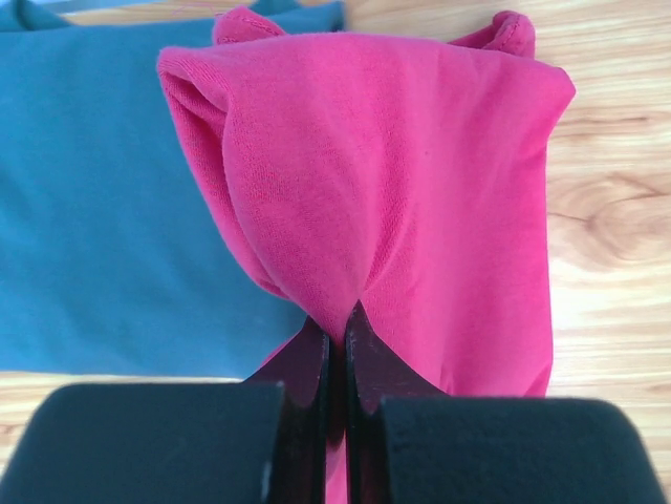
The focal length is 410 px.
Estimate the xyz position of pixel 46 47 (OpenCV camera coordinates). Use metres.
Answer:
(-0.171, -0.120, 0.234)

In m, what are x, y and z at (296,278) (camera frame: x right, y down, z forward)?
(-0.013, 0.007, 0.117)

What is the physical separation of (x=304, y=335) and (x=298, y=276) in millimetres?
18

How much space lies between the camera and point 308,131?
129 mm

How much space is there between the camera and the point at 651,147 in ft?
0.768

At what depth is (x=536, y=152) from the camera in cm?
22.2

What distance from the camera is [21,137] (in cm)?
24.1

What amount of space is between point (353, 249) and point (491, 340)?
13.2cm

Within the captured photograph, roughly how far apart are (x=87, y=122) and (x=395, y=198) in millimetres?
195

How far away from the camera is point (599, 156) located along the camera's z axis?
23.7 cm

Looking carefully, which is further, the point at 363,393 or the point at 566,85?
the point at 566,85

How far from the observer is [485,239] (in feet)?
0.720

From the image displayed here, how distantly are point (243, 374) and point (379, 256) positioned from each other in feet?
0.452

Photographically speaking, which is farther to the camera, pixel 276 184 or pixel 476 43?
pixel 476 43

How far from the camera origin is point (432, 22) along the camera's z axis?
235mm

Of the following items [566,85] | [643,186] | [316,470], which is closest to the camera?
[316,470]

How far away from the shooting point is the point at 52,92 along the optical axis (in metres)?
0.236

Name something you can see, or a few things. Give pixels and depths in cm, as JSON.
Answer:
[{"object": "magenta-pink t-shirt", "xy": [409, 177], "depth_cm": 15.6}, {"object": "folded blue-grey t-shirt", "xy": [105, 210], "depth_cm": 23.9}]
